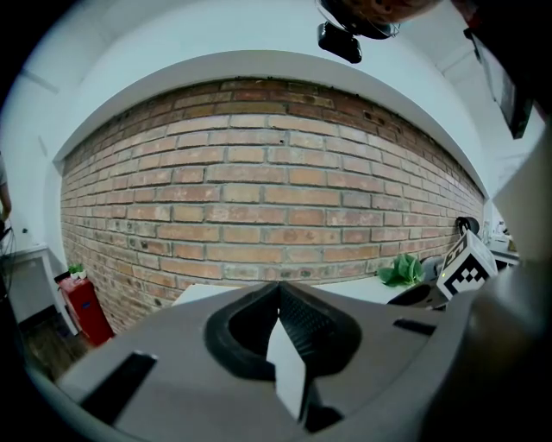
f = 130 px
If you measured straight from the spot at (174, 180) to the spot at (227, 132) with a ruler, what would you get? Use a full sentence.
Going straight from the spot at (174, 180) to the spot at (227, 132) covers 22.1 centimetres.
How much distance separates the camera from the spot at (227, 132)? Use a full sentence.
The distance between the lens and the spot at (227, 132) is 33.7 centimetres.
Distance of the spot at (177, 245) from the lens? Use a full sentence.
The z-distance from the camera to the spot at (177, 245) is 34.7 centimetres.
What's the camera depth reading for the spot at (335, 285)? Use a full sentence.
Along the camera's viewing axis, the spot at (335, 285) is 37.1 centimetres out.
What distance separates the spot at (184, 223) from the camera? Use a full sentence.
The distance from the camera to the spot at (184, 223) comes out to 34.7 centimetres.
distance the spot at (177, 245) and the spot at (202, 245)
Use a full sentence.
The spot at (177, 245) and the spot at (202, 245) are 9.1 centimetres apart.
So how far is the spot at (326, 254) from the spot at (335, 285)? Use a full sentence.
Going straight from the spot at (326, 254) to the spot at (335, 285) covers 10.9 centimetres.
Depth to the spot at (174, 180), please. Use a full sentence.
In camera coordinates, the spot at (174, 180) has a depth of 33.4 centimetres.
